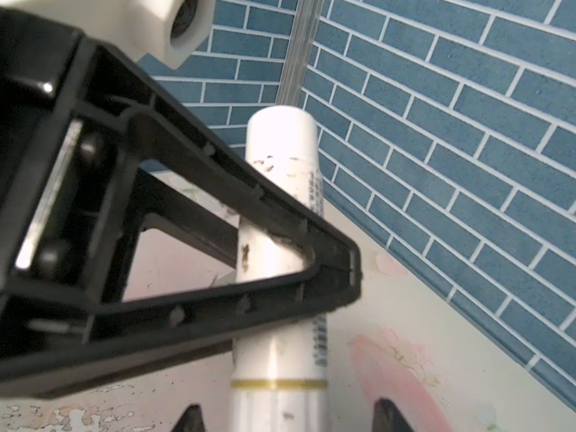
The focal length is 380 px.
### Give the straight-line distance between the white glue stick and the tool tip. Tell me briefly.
0.5 inches in a straight line.

